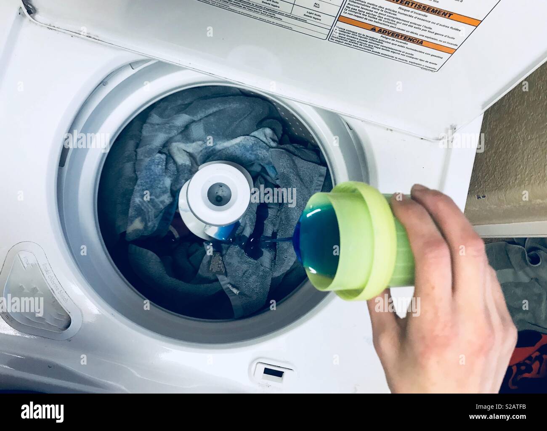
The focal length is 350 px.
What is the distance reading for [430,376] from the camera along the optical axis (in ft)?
1.28

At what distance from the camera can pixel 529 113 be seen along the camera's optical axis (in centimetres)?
73

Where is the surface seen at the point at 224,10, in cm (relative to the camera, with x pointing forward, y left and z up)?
(39, 5, 23)

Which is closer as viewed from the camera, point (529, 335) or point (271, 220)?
point (271, 220)

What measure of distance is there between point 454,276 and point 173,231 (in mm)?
531

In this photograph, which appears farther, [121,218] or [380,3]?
[121,218]

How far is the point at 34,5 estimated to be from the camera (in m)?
0.42

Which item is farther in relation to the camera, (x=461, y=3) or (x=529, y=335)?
(x=529, y=335)

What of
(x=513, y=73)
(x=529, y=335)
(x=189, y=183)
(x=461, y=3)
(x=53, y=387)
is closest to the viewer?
(x=461, y=3)

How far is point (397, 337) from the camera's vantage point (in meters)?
0.42

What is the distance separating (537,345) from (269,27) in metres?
1.21

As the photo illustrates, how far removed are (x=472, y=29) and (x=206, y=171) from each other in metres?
0.44

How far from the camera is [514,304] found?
1.07 meters

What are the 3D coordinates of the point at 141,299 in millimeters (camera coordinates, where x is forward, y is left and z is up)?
(631, 236, -150)

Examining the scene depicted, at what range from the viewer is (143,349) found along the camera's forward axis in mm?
516

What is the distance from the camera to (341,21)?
37 cm

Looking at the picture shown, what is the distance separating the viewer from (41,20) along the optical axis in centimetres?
45

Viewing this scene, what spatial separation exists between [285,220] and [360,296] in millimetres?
330

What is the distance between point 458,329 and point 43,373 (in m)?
0.55

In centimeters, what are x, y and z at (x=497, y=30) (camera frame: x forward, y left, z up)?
(35, -22, 18)

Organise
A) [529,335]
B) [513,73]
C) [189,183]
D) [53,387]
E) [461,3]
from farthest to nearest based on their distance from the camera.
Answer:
[529,335]
[189,183]
[53,387]
[513,73]
[461,3]

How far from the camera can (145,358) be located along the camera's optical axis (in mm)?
515

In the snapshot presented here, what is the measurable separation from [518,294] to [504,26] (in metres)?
0.98
